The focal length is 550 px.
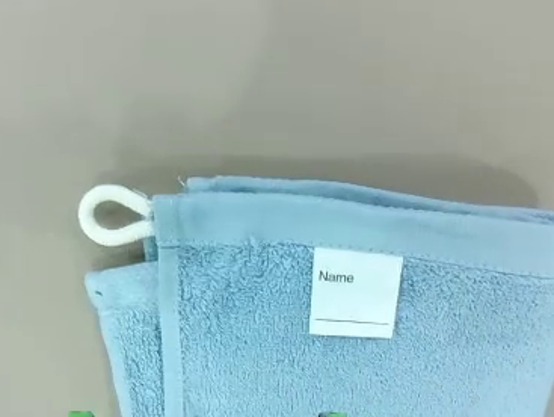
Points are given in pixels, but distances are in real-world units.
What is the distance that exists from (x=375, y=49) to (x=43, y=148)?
12.9cm

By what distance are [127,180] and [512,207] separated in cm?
14.8

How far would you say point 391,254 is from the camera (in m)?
0.192

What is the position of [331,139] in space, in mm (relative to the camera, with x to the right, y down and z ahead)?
(20, -25, 199)

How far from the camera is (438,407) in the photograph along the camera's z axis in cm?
20.6

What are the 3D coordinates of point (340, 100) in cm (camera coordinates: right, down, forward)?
(2.3, -3.9, 19.6)

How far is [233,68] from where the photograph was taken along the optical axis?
0.193m

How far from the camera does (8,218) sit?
0.199 metres

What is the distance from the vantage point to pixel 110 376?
21.5 cm

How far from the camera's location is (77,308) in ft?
0.682

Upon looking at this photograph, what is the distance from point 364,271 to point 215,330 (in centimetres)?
5.8

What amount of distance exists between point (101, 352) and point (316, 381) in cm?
8.9

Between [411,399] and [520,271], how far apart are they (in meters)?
0.066

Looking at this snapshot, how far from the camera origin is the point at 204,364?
0.200 meters

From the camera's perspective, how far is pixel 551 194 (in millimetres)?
207

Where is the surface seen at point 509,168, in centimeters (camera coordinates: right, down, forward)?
(9.2, -1.7, 20.4)

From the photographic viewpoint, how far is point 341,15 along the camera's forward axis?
190mm

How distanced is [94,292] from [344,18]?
0.138 meters
